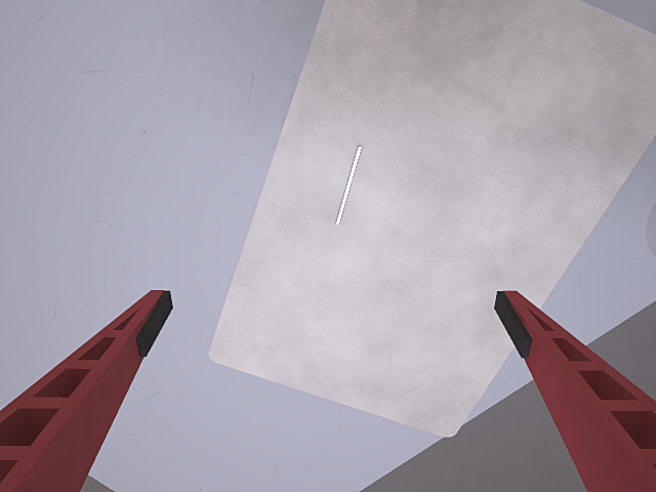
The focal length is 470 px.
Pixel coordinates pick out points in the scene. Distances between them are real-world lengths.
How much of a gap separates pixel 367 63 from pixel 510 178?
5.98 inches

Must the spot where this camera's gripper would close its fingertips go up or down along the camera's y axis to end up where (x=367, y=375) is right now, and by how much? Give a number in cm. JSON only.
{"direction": "down", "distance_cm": 11.6}

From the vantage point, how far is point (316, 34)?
35.2 centimetres

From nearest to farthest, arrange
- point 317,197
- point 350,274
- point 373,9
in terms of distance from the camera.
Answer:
point 373,9, point 317,197, point 350,274

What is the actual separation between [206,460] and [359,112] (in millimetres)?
425

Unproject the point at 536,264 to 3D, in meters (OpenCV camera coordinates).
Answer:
(0.188, 0.017, 0.421)

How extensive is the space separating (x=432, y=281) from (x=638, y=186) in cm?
18.7

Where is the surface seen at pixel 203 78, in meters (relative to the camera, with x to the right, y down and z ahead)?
(-0.098, -0.132, 0.369)

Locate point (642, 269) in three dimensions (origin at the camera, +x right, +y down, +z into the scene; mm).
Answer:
(281, 21, 419)

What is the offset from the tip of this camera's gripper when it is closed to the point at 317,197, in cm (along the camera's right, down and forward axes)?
(-1.1, -5.9, 25.4)

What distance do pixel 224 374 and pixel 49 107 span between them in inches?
11.62

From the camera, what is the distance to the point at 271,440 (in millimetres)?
523

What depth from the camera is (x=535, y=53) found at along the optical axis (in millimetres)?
351

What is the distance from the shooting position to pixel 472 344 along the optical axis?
45.9cm

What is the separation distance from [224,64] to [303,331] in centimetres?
25.2

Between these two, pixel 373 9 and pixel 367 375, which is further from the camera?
pixel 367 375

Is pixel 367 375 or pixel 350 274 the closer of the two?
pixel 350 274

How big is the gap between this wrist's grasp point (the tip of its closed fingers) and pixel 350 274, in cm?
28.3

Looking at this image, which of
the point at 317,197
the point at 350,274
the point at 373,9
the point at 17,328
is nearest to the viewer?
the point at 373,9

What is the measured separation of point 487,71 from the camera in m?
0.36

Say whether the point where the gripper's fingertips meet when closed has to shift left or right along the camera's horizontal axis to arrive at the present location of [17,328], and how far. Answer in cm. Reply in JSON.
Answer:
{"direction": "left", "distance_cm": 31.7}

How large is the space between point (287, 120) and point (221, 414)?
12.81 inches

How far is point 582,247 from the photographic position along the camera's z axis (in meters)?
0.41

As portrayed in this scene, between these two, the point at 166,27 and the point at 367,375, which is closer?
the point at 166,27

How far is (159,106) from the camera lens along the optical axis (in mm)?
380

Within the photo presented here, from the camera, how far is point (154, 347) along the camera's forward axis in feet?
1.57

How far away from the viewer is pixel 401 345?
46.3 cm
